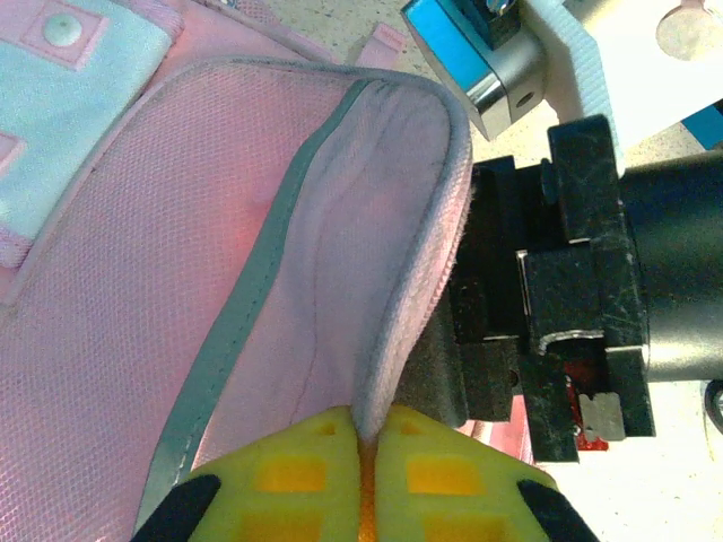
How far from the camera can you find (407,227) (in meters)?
0.10

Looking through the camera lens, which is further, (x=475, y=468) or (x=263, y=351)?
(x=263, y=351)

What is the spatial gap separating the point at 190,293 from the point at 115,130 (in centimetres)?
7.1

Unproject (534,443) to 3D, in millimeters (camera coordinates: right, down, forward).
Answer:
(37, 36, 92)

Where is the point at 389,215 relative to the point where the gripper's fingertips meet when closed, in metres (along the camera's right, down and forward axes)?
(0.005, -0.047, 0.008)

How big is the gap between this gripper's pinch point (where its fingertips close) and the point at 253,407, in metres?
0.05

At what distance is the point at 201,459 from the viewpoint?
0.417 feet

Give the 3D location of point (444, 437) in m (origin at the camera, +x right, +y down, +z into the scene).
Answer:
(0.014, 0.029, 0.075)

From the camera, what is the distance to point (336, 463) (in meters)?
0.07

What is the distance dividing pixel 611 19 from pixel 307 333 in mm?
335

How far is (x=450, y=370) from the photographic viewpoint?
10.7cm

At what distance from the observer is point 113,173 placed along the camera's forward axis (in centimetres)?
15.4

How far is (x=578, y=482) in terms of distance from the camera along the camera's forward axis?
0.31 meters

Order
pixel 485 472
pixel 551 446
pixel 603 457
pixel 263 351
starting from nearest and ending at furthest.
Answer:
pixel 485 472, pixel 551 446, pixel 263 351, pixel 603 457

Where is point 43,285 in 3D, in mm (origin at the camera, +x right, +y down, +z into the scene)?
(-106, 5, 145)

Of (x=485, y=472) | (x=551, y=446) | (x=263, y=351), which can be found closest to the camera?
(x=485, y=472)

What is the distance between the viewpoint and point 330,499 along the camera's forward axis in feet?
0.19

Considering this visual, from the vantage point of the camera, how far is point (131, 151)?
156 millimetres

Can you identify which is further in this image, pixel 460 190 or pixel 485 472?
pixel 460 190

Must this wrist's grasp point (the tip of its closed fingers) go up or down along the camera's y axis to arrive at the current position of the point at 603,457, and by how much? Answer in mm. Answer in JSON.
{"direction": "down", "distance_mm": 105}

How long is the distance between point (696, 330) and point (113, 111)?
7.72 inches

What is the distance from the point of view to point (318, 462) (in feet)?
0.23

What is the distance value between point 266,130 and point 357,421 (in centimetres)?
11.5

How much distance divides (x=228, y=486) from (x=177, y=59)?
7.03 inches

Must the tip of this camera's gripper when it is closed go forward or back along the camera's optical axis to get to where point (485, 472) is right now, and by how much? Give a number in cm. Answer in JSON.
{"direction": "back", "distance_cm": 2.8}

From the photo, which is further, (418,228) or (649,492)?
(649,492)

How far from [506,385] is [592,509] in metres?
0.28
